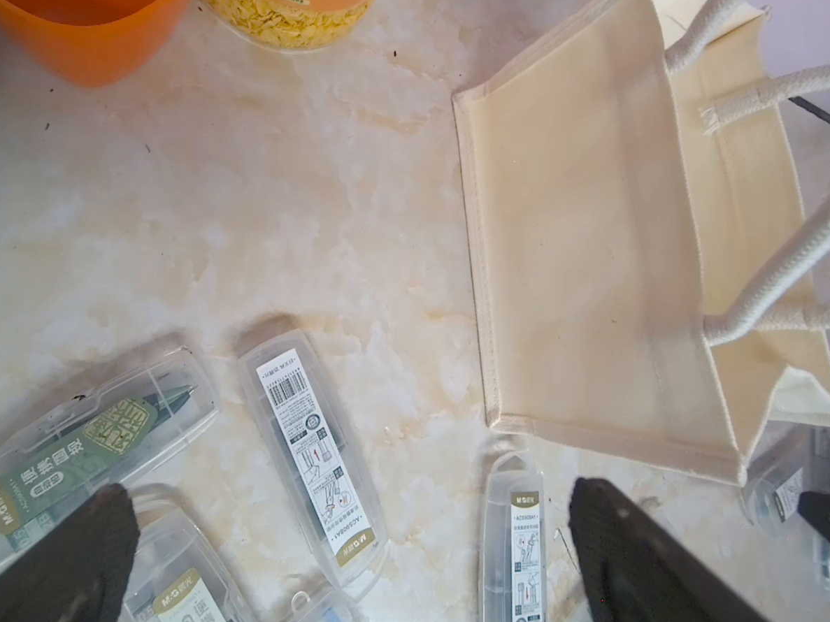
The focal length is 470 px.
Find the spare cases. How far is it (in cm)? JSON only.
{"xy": [311, 449], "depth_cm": 25.6}
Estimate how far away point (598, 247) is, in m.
0.264
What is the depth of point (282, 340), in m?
0.267
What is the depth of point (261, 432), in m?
0.256
